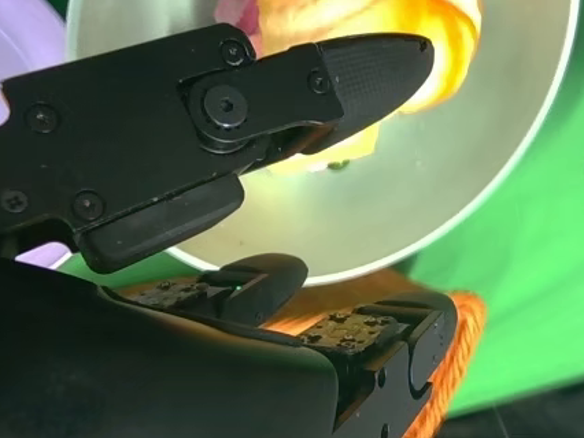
Find the difference in distance from the camera, the spot at (465, 422) versus the spot at (229, 256). [centimetres] 65.1
Find the difference in distance from the camera, the spot at (296, 192) versus the spot at (47, 136). [centimetres] 24.3
Find the difference in distance from the camera, the spot at (540, 184) versus the spot at (47, 126). [centimetres] 34.4
What is the direct line distance between the spot at (296, 192) and the spot at (540, 184) in centimetres? 22.2
I want to know how far the spot at (499, 108) is from the camera. [centimetres] 27.5
What's the as-the-crow-flies distance from the spot at (499, 108) to the spot at (47, 126) in centimetres? 25.3
